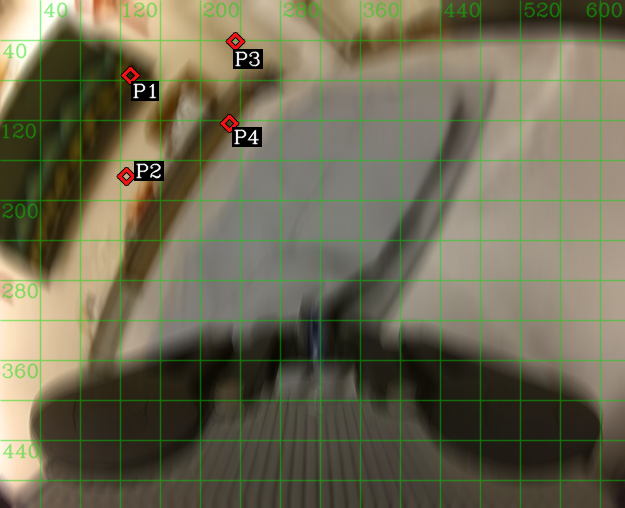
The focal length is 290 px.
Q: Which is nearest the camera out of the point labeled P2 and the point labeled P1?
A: point labeled P1
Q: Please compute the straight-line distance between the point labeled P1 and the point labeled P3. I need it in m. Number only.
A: 0.74
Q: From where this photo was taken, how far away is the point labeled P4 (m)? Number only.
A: 1.34
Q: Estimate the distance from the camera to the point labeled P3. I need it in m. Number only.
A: 1.53
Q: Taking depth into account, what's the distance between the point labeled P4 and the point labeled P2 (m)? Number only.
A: 0.75
